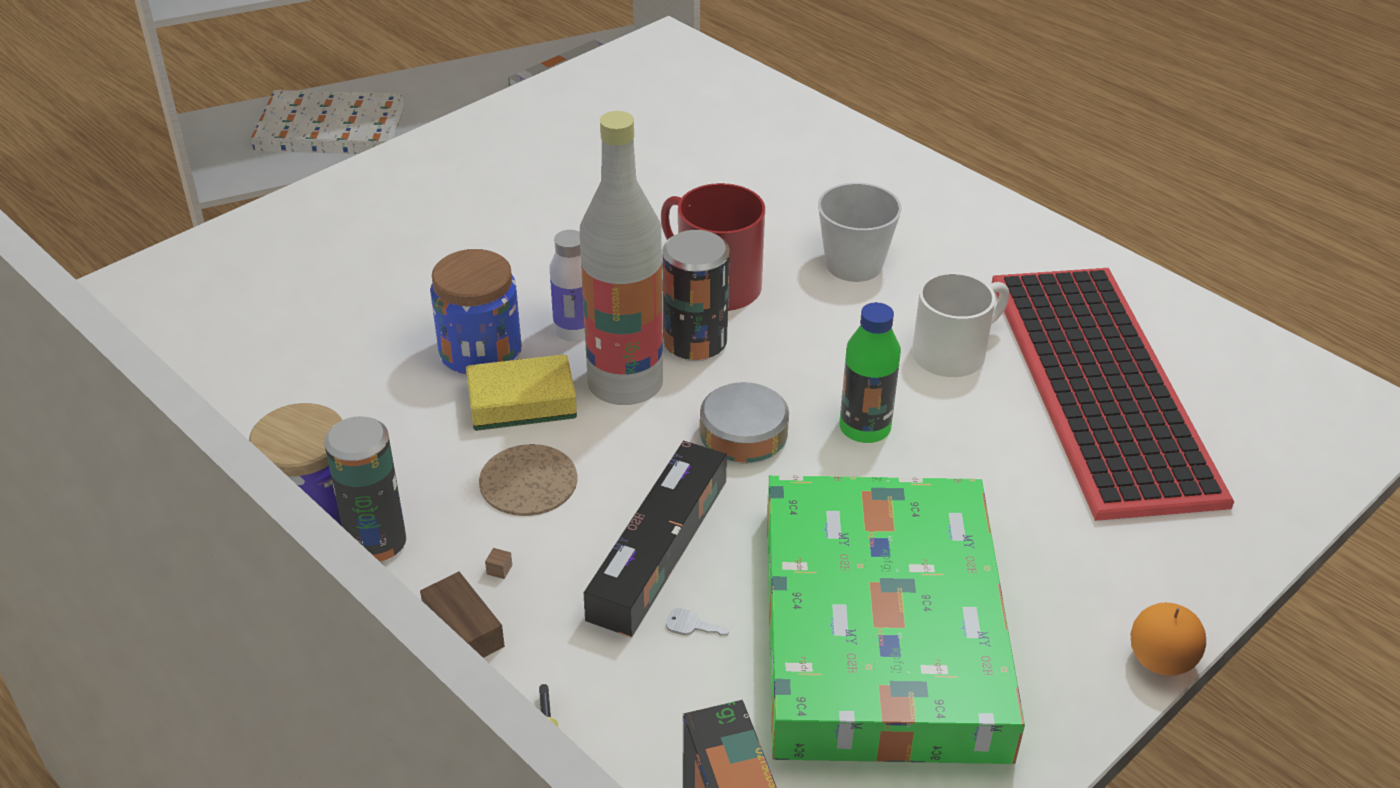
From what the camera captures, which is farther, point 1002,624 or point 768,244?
point 768,244

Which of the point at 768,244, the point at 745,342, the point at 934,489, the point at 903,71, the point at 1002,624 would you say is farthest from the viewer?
the point at 903,71

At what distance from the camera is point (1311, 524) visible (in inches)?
54.43

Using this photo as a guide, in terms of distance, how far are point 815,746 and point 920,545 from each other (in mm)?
209

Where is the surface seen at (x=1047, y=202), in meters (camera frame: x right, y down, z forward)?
(0.681, -0.375, 2.975)

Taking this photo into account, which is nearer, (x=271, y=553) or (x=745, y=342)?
(x=271, y=553)

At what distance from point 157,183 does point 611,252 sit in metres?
1.926

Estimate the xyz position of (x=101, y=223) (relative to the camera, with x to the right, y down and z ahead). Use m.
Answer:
(-1.142, -0.325, 2.897)

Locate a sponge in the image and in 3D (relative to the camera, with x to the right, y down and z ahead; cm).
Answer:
(521, 392), at (-17.2, -0.1, 146.4)

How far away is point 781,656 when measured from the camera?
119.9 cm

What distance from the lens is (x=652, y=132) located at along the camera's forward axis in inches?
73.78

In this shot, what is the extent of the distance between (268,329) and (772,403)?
1.773 feet

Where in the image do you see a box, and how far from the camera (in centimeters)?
[655, 539], 131.0 centimeters

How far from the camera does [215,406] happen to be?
1.491 m

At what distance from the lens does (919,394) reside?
4.961 feet

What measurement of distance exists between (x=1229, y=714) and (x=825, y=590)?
1053 millimetres

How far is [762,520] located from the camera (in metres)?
1.381

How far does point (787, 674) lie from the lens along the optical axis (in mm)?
1186

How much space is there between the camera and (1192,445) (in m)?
1.435
